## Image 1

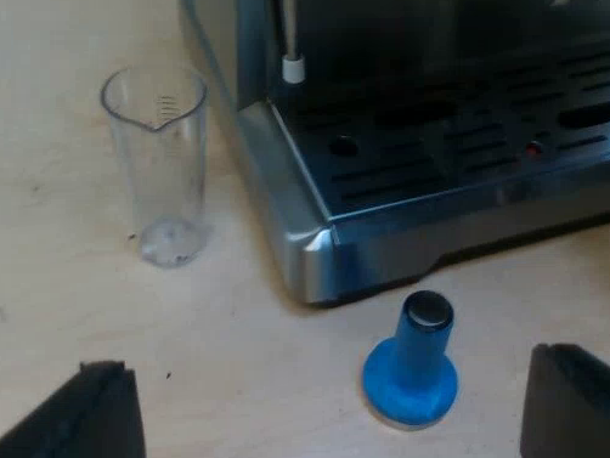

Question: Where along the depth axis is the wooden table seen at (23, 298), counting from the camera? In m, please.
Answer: 0.432 meters

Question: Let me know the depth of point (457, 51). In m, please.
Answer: 0.503 meters

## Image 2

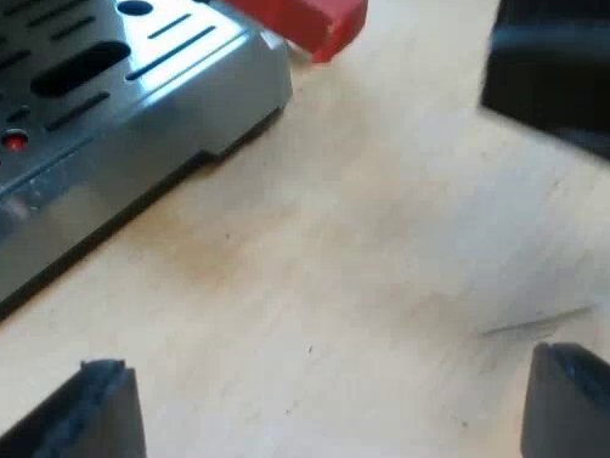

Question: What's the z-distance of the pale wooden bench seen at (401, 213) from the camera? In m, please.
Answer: 0.396 meters

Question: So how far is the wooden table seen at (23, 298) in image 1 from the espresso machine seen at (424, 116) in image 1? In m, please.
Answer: 0.268 meters

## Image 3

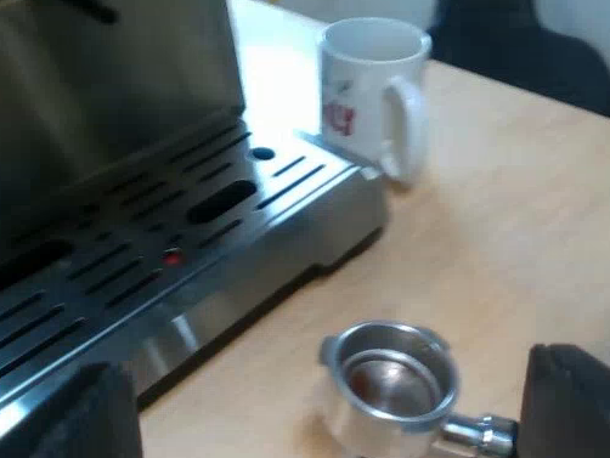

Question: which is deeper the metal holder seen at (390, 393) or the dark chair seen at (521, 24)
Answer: The dark chair

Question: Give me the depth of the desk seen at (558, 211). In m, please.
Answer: 0.539 meters

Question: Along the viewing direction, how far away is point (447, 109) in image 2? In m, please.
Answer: 0.467 meters

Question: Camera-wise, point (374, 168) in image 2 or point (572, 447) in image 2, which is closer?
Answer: Point (572, 447) in image 2

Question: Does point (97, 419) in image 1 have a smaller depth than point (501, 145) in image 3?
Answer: Yes

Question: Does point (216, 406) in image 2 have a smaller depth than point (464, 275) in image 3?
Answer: Yes

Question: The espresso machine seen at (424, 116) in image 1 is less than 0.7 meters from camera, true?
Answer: Yes

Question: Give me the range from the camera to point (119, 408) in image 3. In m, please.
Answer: 0.107 meters

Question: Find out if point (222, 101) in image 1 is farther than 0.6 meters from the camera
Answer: No

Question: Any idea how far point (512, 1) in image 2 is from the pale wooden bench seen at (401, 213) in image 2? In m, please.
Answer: 0.211 meters

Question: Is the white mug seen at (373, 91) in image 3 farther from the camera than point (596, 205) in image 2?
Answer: Yes

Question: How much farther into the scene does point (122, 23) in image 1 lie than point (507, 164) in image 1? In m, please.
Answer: 0.191 meters

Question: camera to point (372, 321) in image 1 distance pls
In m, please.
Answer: 0.429 meters

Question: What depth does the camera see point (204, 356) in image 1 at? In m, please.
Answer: 0.409 meters

